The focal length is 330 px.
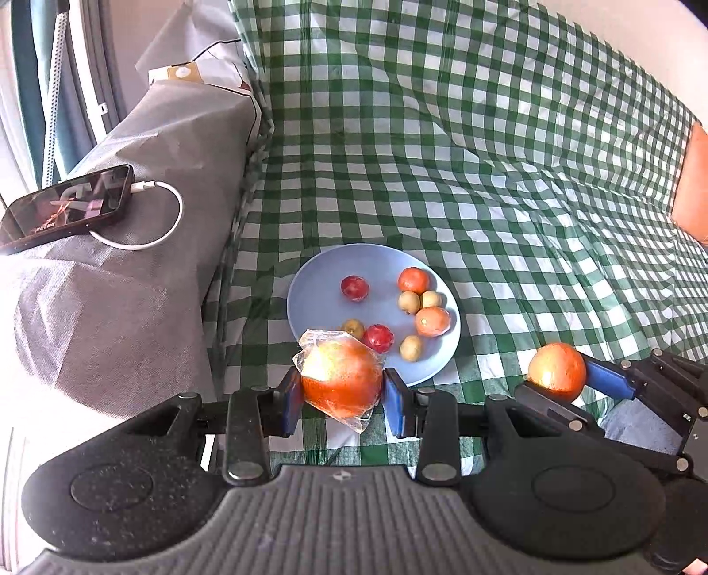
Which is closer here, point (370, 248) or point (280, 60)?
point (370, 248)

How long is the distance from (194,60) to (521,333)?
2.491 feet

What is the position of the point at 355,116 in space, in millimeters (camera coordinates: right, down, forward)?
(23, -356, 589)

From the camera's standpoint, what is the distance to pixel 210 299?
1.155ft

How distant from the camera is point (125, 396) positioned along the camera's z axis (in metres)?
0.180

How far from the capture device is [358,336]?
0.338m

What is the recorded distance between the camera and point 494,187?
601 millimetres

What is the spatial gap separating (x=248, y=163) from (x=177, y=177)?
0.809 ft

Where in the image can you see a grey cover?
[133,288]

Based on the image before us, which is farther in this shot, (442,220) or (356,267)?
(442,220)

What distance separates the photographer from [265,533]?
0.138 feet

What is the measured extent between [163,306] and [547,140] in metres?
0.856

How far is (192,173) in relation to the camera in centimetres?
31.0

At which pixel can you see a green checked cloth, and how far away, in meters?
(487,155), 0.630 meters

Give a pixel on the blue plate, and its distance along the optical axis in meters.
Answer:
(310, 288), 0.376 meters

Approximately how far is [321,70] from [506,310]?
54.5 centimetres

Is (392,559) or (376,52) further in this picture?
(376,52)

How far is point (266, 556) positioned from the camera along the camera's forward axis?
0.037m

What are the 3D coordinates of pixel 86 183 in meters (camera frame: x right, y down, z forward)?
(-0.236, -0.102, 0.220)

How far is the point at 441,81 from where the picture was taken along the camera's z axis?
0.567 meters
